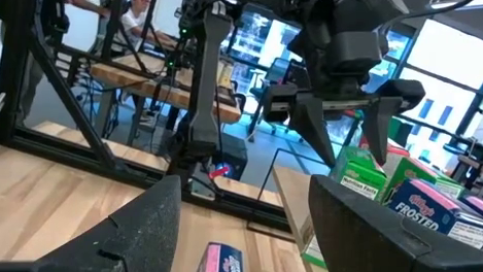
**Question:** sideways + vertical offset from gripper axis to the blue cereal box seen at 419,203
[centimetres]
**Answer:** Right: 17.8 centimetres and down: 11.7 centimetres

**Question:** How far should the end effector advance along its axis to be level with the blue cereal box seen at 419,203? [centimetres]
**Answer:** 17.8 centimetres

